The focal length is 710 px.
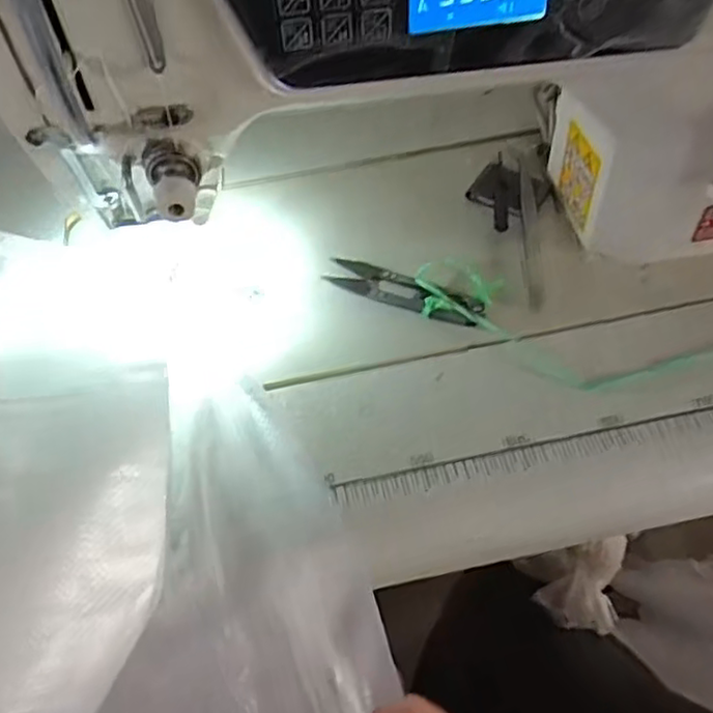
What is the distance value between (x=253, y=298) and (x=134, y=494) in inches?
5.46

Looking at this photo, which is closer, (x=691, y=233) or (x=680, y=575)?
(x=691, y=233)

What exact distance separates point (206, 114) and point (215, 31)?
0.125 ft

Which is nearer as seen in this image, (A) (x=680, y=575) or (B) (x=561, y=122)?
(B) (x=561, y=122)

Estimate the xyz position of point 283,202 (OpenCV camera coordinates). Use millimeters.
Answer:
(-49, -104, 478)

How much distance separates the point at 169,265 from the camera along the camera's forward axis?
0.42m

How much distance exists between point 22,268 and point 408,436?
0.23m

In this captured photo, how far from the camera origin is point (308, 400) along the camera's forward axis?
0.38 meters

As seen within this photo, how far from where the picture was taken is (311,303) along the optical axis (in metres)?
0.41

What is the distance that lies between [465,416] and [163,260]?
201 mm

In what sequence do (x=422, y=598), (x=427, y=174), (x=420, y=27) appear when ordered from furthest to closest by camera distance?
1. (x=422, y=598)
2. (x=427, y=174)
3. (x=420, y=27)

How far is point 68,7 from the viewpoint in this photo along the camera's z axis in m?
0.26

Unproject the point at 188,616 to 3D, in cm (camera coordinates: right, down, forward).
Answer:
(-7.5, 11.6, 31.8)

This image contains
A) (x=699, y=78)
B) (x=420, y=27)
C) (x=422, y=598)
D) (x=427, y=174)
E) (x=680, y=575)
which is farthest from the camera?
(x=680, y=575)

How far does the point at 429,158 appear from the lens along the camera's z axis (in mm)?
497

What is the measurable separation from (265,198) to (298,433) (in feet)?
0.63

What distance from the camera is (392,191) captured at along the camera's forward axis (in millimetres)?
482

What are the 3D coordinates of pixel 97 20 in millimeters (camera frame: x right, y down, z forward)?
(-98, -127, 269)

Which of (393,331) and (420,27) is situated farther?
(393,331)

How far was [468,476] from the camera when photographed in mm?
347

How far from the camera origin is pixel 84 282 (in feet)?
1.30

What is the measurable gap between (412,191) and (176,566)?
28.3 centimetres

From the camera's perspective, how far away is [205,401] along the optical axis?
0.37m
